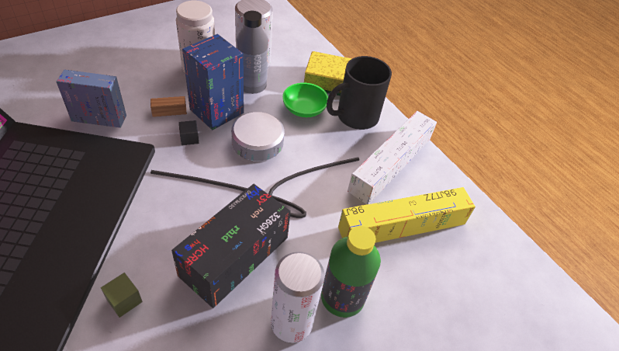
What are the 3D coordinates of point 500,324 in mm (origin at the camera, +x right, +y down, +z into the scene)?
(252, 196, 647)

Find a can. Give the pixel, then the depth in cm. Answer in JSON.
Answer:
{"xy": [295, 296], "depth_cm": 50.5}

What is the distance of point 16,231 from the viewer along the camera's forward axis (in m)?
0.65

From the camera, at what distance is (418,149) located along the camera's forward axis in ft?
2.70

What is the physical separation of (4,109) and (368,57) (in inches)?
24.06

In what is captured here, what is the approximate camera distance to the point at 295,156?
802mm

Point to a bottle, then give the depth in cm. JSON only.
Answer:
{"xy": [350, 272], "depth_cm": 55.4}

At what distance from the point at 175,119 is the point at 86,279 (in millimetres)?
313

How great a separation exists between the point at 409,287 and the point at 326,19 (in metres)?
2.00

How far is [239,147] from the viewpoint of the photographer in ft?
2.54

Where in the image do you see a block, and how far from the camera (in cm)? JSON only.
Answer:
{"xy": [168, 106], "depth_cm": 81.8}

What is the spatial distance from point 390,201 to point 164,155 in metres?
0.36

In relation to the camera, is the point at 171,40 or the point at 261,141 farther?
the point at 171,40

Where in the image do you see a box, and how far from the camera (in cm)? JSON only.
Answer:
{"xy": [409, 214], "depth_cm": 69.0}

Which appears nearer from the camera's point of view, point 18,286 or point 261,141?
point 18,286

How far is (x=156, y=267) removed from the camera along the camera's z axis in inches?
25.70

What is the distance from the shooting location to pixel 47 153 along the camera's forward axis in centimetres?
74.1

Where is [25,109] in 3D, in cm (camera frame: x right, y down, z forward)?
(-47.0, -10.9, 81.2)

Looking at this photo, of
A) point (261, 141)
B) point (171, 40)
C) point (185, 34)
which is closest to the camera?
point (261, 141)

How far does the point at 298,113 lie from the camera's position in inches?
32.91

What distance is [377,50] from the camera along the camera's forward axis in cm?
230.3
